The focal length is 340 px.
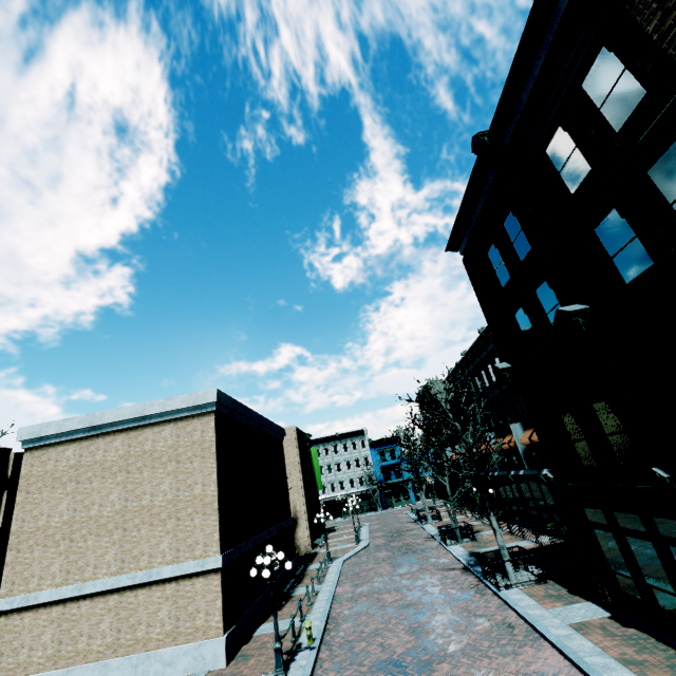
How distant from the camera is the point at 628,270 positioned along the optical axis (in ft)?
26.5

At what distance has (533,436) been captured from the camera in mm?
19672

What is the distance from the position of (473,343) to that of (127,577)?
24884 millimetres

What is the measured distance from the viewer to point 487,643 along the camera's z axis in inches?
419

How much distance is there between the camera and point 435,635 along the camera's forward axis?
11.8 metres

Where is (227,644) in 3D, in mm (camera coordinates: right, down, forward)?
(-4148, 11532, 12703)

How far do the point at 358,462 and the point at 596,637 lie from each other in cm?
5156

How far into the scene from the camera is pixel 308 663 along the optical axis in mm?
11266

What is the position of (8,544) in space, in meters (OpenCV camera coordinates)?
(-14.12, 8.86, 14.51)

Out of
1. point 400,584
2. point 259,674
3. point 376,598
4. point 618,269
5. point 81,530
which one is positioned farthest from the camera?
point 400,584

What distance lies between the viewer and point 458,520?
32.6m

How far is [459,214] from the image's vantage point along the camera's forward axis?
14828 mm

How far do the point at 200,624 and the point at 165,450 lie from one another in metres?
6.88

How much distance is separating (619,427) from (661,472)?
2.00 meters

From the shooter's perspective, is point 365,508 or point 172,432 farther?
point 365,508

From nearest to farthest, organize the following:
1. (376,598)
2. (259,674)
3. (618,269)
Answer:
(618,269) → (259,674) → (376,598)

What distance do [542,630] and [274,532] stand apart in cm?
1516

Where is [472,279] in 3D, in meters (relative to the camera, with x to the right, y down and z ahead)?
(6.26, -2.73, 15.72)

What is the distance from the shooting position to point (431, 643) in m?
11.3

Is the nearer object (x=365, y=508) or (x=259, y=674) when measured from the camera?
(x=259, y=674)

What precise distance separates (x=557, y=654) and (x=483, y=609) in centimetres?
398

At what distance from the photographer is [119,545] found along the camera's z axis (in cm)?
1415
